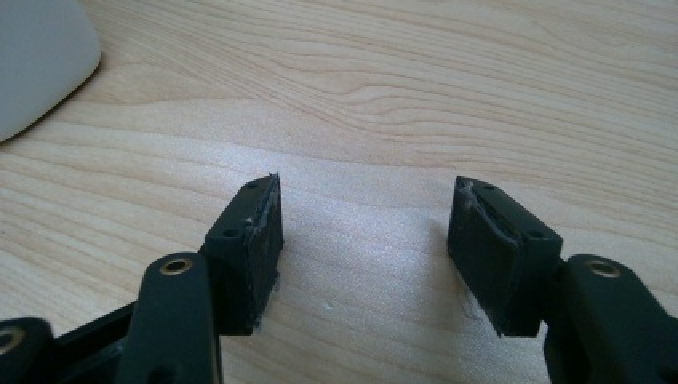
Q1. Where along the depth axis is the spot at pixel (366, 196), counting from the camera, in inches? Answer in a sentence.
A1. From where the picture was taken, the spot at pixel (366, 196) is about 4.6 in away.

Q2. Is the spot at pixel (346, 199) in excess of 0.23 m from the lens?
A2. No.

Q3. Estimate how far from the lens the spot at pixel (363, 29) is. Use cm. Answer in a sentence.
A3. The camera is separated from the spot at pixel (363, 29) by 15.8 cm.

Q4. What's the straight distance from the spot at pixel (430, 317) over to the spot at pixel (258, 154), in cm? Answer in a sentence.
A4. As the crow flies, the spot at pixel (430, 317) to the spot at pixel (258, 154) is 7.8 cm.

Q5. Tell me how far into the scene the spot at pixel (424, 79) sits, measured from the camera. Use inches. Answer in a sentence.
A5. Relative to the camera, the spot at pixel (424, 79) sits at a depth of 5.6 in.

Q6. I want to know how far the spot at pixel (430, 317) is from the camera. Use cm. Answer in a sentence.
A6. The spot at pixel (430, 317) lies at roughly 9.7 cm from the camera.

